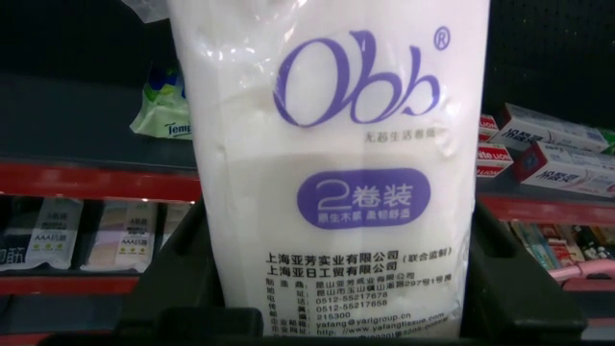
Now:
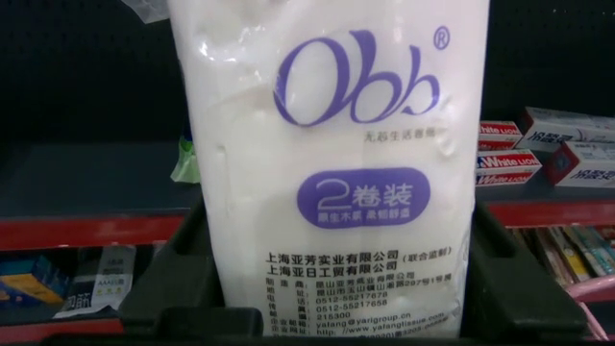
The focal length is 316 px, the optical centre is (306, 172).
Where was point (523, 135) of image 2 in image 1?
[499, 130]
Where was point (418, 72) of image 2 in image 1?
moved
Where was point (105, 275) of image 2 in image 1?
[44, 229]
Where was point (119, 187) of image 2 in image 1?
[67, 132]
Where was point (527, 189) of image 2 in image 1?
[495, 184]
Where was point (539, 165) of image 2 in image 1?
[511, 161]
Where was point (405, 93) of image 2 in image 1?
moved
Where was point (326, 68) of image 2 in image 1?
moved
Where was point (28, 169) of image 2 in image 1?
out of view
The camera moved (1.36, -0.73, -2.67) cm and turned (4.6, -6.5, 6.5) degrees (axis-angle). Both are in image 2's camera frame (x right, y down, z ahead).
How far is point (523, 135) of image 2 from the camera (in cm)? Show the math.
In image 1: (499, 130)
Lens distortion: small
With the camera's turn undone = (499, 130) rotated by (-4.6, 6.5, -6.5) degrees = (544, 128)
Disparity in x = 544 - 523 = 21 px
Pixels from centre = 544 - 306 = 238 px
Depth = (focal length * move right - pixels from centre * move ahead) / disparity = (316 * 1.36 - 238 * (-2.67)) / 21 = (429.76 - (-635.46)) / 21 = 1065.22 / 21 = 50.7 cm
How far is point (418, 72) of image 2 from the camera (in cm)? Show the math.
In image 1: it moved, so can't triangulate
Depth by eye ≈ 6.2 cm
